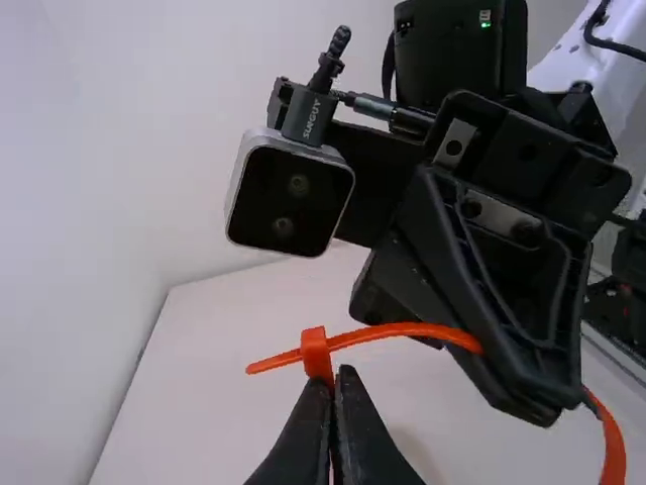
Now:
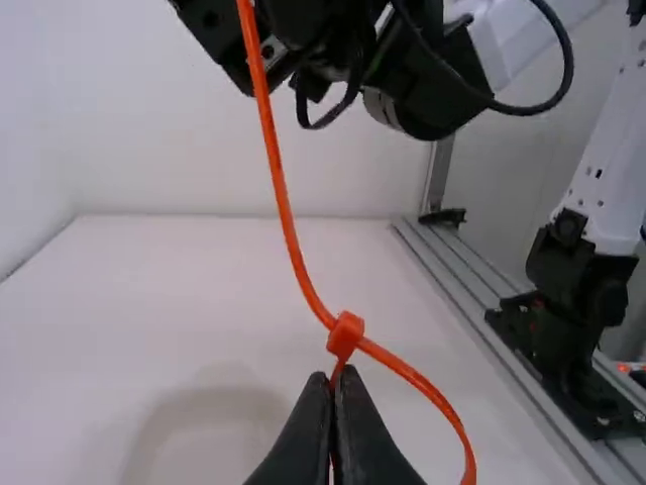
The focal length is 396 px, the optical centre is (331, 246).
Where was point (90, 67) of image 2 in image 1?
[149, 163]
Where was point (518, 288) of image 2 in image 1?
[596, 269]
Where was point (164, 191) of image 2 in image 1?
[234, 250]
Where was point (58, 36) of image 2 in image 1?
[118, 146]
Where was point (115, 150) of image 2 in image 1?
[185, 226]
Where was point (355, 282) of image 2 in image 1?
hidden
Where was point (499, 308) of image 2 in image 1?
[586, 298]
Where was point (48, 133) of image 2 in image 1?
[130, 230]
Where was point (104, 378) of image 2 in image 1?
[253, 444]
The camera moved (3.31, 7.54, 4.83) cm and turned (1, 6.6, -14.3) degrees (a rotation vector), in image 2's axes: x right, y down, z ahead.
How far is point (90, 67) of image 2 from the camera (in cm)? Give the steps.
Match in image 1: (149, 163)
Lens distortion: small
With the camera's turn undone = (149, 163) rotated by (-1, -6.6, 14.3) degrees = (119, 115)
Disparity in y = 115 - 67 = 48 px
Pixels from centre = 115 - 246 = -131 px
Depth = (focal length * move down - pixels from centre * move ahead) / disparity = (396 * 7.54 - (-131) * 4.83) / 48 = (2985.84 - (-632.73)) / 48 = 3618.57 / 48 = 75.4 cm
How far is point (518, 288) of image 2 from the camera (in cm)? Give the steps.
Match in image 1: (596, 269)
Lens distortion: small
With the camera's turn undone = (596, 269) rotated by (-1, -6.6, 14.3) degrees = (522, 330)
Disparity in y = 330 - 288 = 42 px
Pixels from centre = 330 - 246 = 84 px
Depth = (focal length * move down - pixels from centre * move ahead) / disparity = (396 * 7.54 - 84 * 4.83) / 42 = (2985.84 - 405.72) / 42 = 2580.12 / 42 = 61.4 cm
